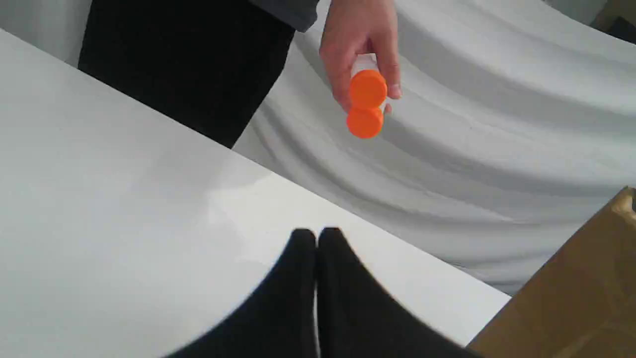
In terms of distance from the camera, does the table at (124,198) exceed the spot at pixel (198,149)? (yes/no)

no

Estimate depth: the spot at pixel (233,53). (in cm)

74.5 cm

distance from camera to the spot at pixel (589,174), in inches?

49.4 in

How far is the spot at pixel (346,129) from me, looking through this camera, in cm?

132.5 cm

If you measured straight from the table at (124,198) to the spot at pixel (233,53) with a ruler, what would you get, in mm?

350 mm

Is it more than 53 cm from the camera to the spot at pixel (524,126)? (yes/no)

yes

